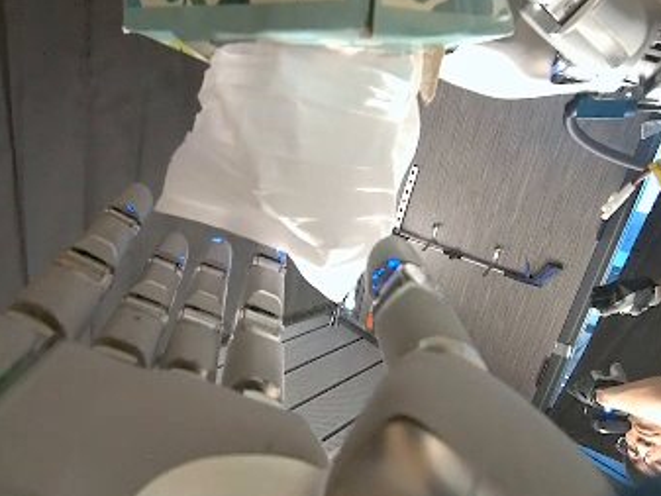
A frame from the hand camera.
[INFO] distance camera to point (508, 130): 2.067 meters
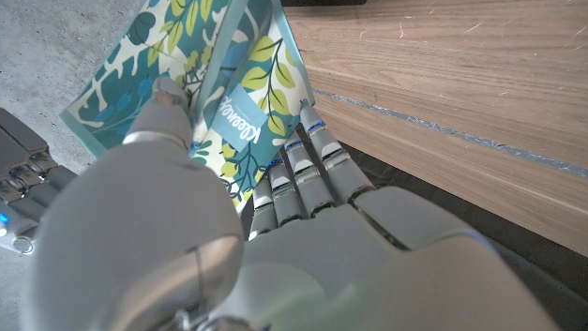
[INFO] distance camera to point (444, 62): 0.264 meters
